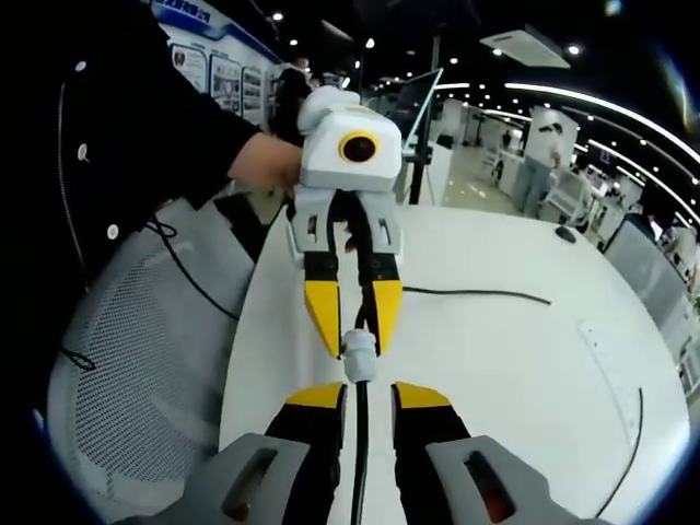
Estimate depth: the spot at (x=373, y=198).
187 millimetres
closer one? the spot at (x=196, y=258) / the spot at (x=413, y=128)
the spot at (x=196, y=258)
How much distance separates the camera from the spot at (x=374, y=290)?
150 millimetres
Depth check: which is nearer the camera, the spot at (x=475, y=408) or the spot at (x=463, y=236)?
the spot at (x=475, y=408)
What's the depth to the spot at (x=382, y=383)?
230 millimetres
